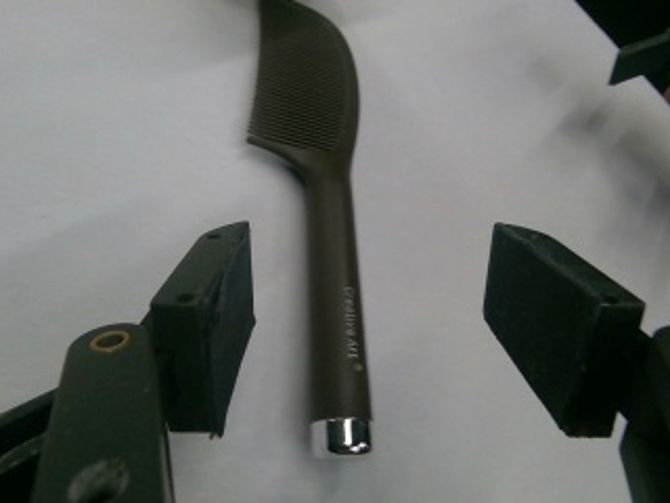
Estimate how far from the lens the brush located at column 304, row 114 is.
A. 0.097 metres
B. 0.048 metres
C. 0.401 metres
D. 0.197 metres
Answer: D
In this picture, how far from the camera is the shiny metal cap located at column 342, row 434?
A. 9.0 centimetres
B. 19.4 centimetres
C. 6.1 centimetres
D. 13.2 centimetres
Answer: D
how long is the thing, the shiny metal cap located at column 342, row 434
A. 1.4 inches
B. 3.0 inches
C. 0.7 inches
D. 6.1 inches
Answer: C
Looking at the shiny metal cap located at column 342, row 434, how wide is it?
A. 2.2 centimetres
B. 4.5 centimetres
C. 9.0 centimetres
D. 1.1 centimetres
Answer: D
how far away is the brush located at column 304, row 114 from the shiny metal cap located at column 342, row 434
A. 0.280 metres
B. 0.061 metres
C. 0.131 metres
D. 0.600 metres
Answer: C
